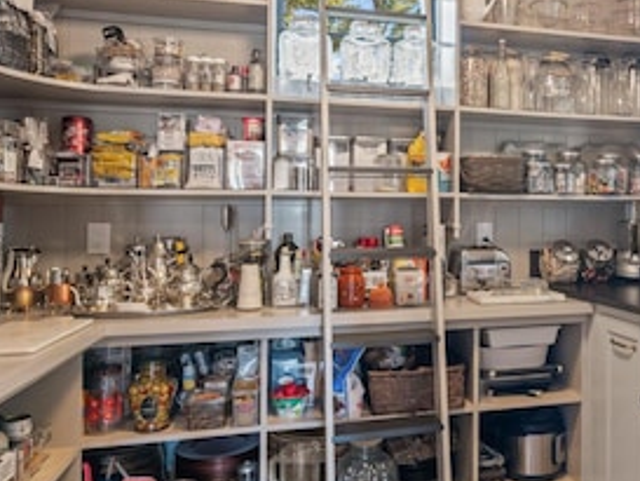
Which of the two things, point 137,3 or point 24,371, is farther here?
point 137,3

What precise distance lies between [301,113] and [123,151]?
0.67 meters

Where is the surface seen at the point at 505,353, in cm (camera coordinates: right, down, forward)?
(71, 43, 224)

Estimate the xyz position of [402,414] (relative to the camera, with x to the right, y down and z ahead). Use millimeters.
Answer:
(297, 600, 2118)

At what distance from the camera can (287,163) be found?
2.51m

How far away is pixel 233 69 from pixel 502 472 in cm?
187

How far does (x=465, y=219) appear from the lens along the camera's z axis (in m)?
2.76

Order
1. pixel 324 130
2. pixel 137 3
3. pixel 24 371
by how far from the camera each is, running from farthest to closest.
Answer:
pixel 137 3 → pixel 324 130 → pixel 24 371

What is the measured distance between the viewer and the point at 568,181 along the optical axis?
2560mm

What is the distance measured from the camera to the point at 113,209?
8.85ft

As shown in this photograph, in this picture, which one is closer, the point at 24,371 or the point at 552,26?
the point at 24,371

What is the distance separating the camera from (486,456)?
233 centimetres

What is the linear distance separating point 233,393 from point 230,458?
285 mm

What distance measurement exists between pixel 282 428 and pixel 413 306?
624mm

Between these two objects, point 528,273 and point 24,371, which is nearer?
point 24,371

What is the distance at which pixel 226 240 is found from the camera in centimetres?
271

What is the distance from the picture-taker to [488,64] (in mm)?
2558

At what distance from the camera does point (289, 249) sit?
242 cm

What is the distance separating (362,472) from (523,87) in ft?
5.64

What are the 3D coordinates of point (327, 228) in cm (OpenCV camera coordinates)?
(5, -4, 206)

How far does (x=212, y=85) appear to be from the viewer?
2503 mm

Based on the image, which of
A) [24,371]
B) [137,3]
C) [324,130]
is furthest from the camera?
[137,3]

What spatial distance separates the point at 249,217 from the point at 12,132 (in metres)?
0.82
